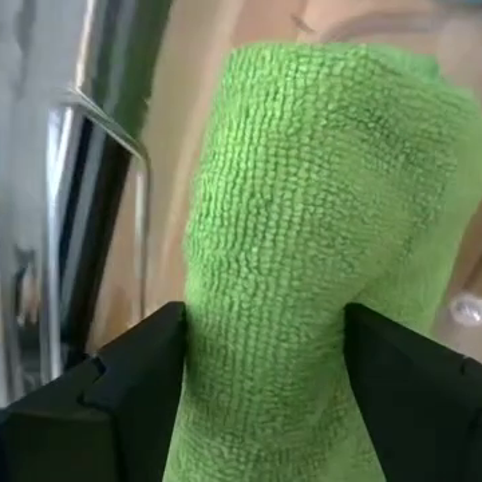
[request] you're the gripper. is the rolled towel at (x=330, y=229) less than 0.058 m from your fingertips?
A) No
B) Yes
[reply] B)
